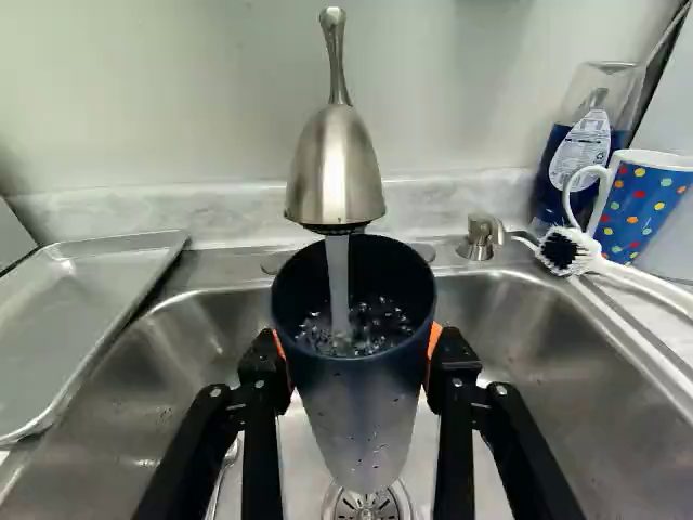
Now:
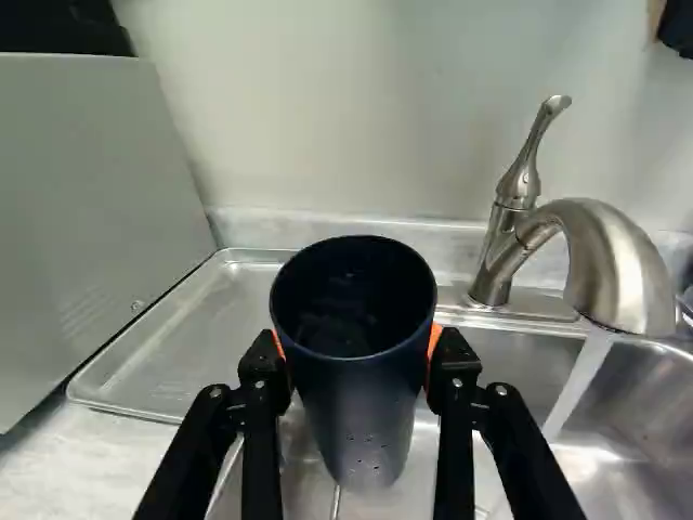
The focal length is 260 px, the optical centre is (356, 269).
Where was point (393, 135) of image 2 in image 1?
[218, 84]
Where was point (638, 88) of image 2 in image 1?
[452, 18]
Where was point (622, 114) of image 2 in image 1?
[443, 48]
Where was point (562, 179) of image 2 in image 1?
[405, 124]
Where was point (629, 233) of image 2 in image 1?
[343, 126]
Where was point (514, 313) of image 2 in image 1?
hidden
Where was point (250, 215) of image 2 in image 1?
[73, 198]
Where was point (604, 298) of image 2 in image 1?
[303, 198]
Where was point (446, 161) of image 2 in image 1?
[286, 112]
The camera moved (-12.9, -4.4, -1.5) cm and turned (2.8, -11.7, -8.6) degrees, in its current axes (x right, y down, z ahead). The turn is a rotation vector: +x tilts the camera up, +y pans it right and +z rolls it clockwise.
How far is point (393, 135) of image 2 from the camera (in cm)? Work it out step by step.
In image 1: (218, 84)
Lens distortion: small
Without the rotation = (218, 84) rotated by (-2.8, 11.7, 8.6) degrees = (308, 102)
Disparity in x = 308 - 393 = -85 px
Pixels from centre = 308 - 356 = -48 px
Depth = (focal length * move right - pixels from centre * move ahead) / disparity = (260 * (-12.9) - (-48) * (-1.5)) / (-85) = (-3354 - 72) / (-85) = -3426 / (-85) = 40.3 cm
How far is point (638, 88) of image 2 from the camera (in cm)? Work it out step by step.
In image 1: (452, 18)
Lens distortion: too large to triangulate
Depth: about 31.4 cm
